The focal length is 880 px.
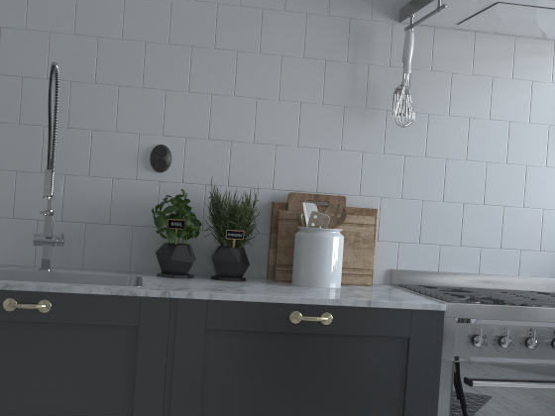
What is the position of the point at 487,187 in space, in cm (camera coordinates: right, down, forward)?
(82, -8, 341)

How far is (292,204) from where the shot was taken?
325cm

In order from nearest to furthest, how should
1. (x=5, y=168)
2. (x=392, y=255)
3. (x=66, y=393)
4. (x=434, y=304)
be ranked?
1. (x=66, y=393)
2. (x=434, y=304)
3. (x=5, y=168)
4. (x=392, y=255)

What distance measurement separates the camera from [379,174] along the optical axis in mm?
3340

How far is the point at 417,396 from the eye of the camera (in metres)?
2.73

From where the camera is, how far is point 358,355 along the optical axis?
2.71 m

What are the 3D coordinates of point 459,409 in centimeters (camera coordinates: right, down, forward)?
(58, 64, 276)

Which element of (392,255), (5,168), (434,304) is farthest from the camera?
(392,255)

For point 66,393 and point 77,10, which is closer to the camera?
point 66,393

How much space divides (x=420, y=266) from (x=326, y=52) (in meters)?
0.89

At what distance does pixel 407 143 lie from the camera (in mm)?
3358

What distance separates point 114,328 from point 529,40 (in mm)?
1975

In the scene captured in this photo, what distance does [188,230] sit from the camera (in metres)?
3.10

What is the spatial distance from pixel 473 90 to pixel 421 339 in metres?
1.14

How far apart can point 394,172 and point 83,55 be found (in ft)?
4.02

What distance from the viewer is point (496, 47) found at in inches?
134

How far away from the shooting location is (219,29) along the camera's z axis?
3.24m

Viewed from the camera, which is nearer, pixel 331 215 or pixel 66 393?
pixel 66 393

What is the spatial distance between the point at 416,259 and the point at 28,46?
1627 millimetres

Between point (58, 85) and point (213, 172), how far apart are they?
0.63 metres

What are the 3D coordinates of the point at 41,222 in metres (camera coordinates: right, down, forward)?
(-0.84, 0.05, 3.14)

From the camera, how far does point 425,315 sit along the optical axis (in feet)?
8.97

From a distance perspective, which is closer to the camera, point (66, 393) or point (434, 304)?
point (66, 393)
